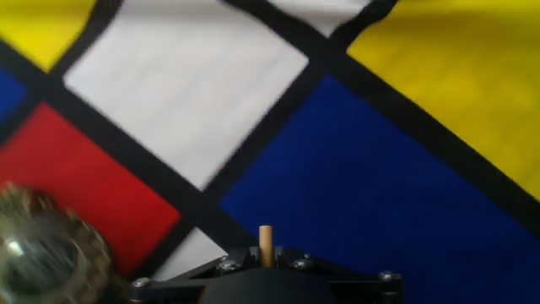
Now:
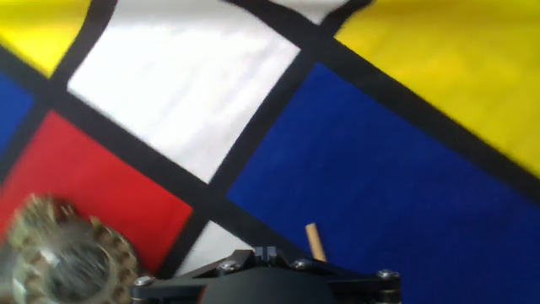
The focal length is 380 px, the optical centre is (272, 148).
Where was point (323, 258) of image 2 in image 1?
hidden
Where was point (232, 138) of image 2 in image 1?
[233, 143]
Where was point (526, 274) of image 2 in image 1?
out of view
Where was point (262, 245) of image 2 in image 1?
hidden
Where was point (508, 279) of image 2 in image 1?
out of view
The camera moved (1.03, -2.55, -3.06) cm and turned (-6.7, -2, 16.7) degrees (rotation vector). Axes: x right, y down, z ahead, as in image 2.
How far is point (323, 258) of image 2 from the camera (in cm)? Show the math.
In image 1: hidden, so can't triangulate
Depth by eye: about 37.3 cm
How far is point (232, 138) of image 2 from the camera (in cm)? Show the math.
In image 1: (233, 143)
Lens distortion: small
Without the rotation = (233, 143) rotated by (6.7, 2, -16.7) degrees = (240, 109)
Disparity in y = 109 - 138 = -29 px
Pixels from centre = 109 - 148 = -39 px
Depth = (focal length * move down - pixels from centre * move ahead) / disparity = (380 * (-2.55) - (-39) * (-3.06)) / (-29) = (-969 - 119.34) / (-29) = -1088.34 / (-29) = 37.5 cm
